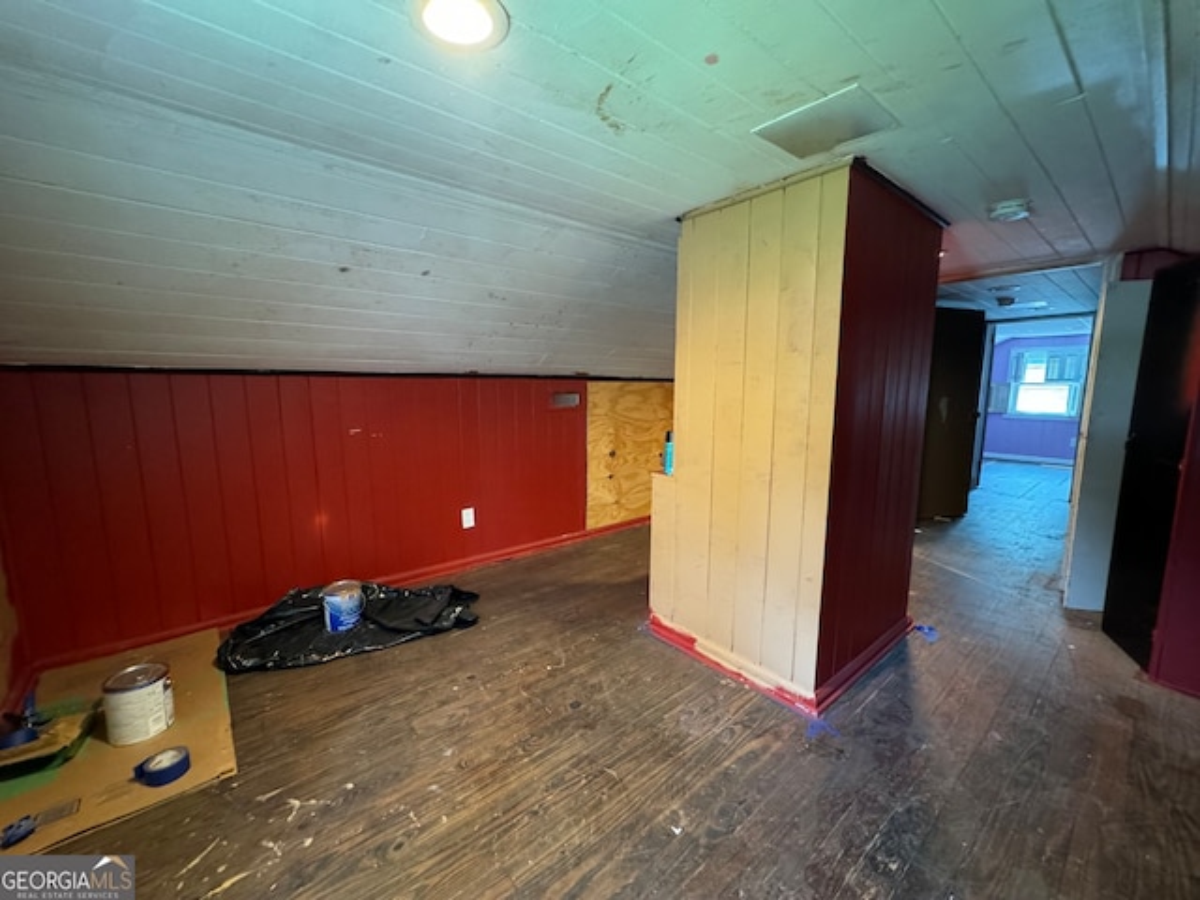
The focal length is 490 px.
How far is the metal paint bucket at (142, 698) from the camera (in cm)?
165.2
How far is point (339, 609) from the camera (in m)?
2.367
